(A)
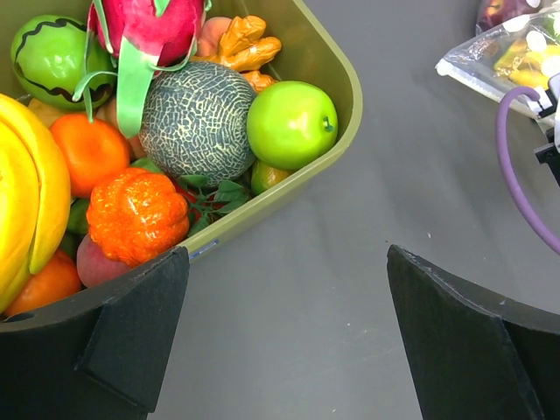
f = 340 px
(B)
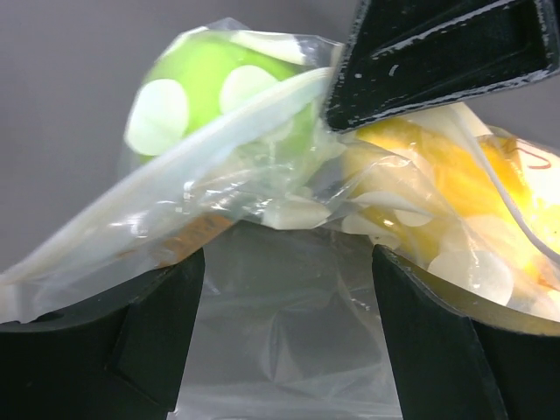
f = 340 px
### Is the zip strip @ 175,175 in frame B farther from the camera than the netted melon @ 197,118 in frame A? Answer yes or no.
no

